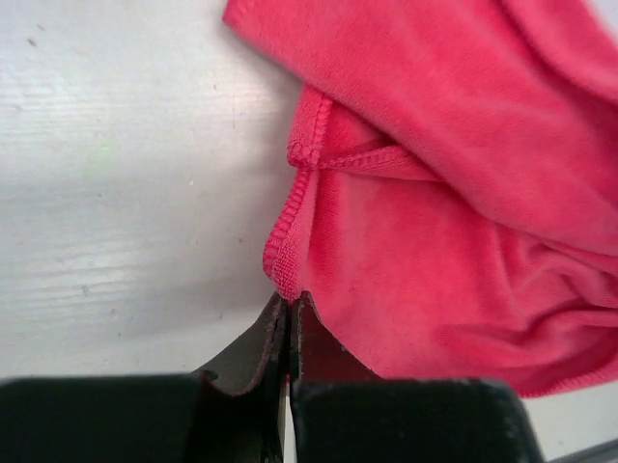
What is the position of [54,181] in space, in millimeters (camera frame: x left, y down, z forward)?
(107, -22, 153)

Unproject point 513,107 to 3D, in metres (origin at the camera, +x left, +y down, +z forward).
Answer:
(-0.099, -0.064, 0.186)

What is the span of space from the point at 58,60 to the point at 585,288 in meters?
0.298

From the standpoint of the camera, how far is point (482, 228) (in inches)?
7.97

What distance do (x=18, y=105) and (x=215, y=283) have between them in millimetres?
106

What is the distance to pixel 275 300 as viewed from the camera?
131mm

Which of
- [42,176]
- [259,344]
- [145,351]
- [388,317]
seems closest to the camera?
[259,344]

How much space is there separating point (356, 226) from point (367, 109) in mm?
56

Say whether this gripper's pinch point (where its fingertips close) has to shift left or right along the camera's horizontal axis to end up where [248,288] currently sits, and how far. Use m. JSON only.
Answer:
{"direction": "left", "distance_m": 0.025}

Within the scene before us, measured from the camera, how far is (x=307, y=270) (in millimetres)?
176

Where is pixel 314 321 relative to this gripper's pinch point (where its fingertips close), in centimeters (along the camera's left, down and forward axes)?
(-0.8, 0.1, -4.0)

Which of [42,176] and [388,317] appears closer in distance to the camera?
[42,176]

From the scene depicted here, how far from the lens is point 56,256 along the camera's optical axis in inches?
6.27

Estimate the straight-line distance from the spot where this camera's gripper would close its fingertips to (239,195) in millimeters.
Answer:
58

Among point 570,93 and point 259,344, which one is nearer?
point 259,344

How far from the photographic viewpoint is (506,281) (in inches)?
8.29

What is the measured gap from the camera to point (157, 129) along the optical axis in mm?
160

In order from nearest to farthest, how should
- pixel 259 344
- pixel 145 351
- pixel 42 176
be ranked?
pixel 259 344, pixel 42 176, pixel 145 351

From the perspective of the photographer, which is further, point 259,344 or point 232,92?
point 232,92

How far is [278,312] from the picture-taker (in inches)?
4.64

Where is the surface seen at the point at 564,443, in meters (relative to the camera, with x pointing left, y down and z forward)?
(-0.190, 0.159, 0.284)

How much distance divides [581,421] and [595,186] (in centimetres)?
18.9

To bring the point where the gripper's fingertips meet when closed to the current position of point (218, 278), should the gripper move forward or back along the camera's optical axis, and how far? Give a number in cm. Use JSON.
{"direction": "forward", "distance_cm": 3.3}

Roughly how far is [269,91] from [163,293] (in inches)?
4.16

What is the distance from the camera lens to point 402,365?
207 mm

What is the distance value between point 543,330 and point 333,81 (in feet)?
0.630

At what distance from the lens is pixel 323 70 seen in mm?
156
